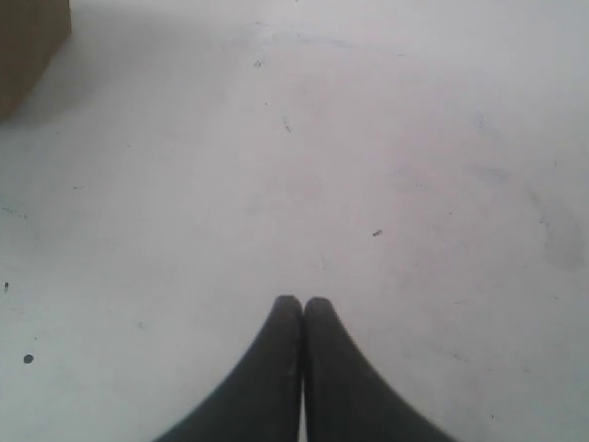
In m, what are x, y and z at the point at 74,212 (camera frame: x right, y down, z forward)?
(-0.127, -0.005, 0.286)

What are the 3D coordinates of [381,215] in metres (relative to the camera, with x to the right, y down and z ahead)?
(0.057, -0.004, 0.314)

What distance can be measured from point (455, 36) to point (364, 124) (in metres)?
0.156

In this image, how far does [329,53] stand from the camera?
39.9cm

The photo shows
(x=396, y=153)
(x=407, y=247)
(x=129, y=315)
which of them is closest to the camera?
(x=129, y=315)

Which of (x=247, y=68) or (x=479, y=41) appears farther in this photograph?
(x=479, y=41)

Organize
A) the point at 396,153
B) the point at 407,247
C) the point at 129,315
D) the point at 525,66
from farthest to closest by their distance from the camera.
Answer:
the point at 525,66
the point at 396,153
the point at 407,247
the point at 129,315

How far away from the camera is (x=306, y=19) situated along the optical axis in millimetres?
422

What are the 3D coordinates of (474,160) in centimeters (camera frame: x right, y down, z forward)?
(13.1, -4.4, 35.3)

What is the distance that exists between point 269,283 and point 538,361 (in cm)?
15.5

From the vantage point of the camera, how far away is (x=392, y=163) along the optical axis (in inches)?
13.41

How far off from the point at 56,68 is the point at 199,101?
0.102 metres

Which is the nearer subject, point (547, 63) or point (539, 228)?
point (539, 228)

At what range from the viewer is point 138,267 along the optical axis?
10.72 inches

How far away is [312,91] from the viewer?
37.1 cm

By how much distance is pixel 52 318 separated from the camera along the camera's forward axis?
25.1 centimetres

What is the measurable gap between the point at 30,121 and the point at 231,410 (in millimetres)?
309

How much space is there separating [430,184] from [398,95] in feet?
0.292

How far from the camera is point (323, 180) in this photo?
324 mm

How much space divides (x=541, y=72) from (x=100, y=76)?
364mm

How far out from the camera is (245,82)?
366 millimetres

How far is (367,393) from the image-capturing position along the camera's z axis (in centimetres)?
7.7

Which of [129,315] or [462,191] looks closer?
[129,315]
